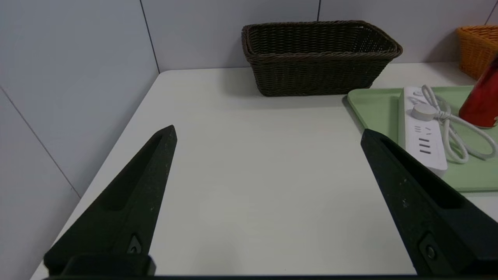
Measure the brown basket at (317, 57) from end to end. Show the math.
Physical span: about 26.8 cm
Opposite edges: (247, 60), (398, 55)
Span in pixels = sqrt((398 - 247)^2 + (60 - 55)^2) = 151 px
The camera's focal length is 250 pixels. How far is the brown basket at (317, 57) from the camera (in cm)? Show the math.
Distance from the camera = focal length * physical span / span in pixels = 250 * 26.8 / 151 = 44.4 cm
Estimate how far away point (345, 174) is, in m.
0.35
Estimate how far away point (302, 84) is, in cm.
50.1
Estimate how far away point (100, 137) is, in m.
0.41
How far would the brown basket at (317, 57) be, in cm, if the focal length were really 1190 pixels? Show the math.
Distance from the camera = focal length * physical span / span in pixels = 1190 * 26.8 / 151 = 211.2 cm
